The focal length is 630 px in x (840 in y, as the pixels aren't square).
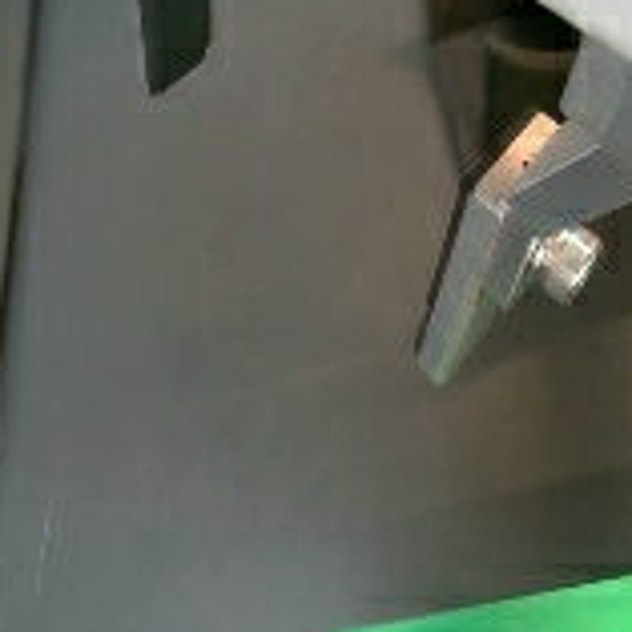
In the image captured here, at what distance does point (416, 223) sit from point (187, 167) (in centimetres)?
10.8

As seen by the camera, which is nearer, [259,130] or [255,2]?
[259,130]

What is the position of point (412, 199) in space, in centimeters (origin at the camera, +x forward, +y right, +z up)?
(26.1, 3.9, 3.6)

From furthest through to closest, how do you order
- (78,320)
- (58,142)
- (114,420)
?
(58,142)
(78,320)
(114,420)

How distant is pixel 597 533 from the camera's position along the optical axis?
0.668ft

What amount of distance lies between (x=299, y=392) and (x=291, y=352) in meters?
0.013

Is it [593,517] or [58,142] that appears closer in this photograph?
[593,517]

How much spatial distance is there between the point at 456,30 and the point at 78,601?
0.233 metres

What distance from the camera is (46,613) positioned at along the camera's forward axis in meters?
0.226

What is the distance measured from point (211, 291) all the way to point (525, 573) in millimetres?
142

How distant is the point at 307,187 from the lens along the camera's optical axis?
27.3 cm

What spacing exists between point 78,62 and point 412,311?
0.215 meters

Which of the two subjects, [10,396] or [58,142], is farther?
[58,142]

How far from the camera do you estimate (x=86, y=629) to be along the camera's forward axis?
221 millimetres

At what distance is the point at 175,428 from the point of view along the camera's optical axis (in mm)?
244

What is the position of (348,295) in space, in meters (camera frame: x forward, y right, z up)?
(0.250, 0.012, 0.006)

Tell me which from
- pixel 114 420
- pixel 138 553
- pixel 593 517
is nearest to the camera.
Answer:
pixel 593 517

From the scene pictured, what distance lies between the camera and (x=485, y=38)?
27.4cm

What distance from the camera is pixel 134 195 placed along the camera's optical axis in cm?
29.1

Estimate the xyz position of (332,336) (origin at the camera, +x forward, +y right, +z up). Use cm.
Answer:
(24.5, 0.6, -0.6)

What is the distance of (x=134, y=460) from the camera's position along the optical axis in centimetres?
24.2

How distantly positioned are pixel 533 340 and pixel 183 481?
0.435 ft

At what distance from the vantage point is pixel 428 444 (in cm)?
22.3
